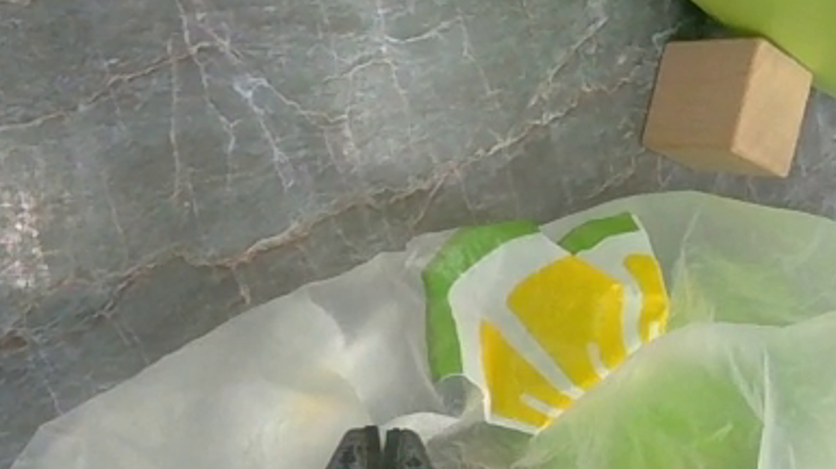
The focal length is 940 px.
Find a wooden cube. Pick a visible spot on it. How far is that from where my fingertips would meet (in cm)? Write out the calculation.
Where the fingertips would meet: at (382, 450), depth ≈ 14.9 cm
Wooden cube: at (726, 103), depth ≈ 24.5 cm
Ahead = object depth − fingertip depth = 24.5 − 14.9 = 9.6 cm
Right of the fingertips ≈ 8.8 cm
Down from the fingertips ≈ -7.9 cm
Total distance = √(ahead² + right² + down²) = √(9.6² + 8.8² + (-7.9)²) = 15.2 cm
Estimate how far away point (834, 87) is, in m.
0.268
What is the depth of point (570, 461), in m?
0.176
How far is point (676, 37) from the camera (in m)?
0.266
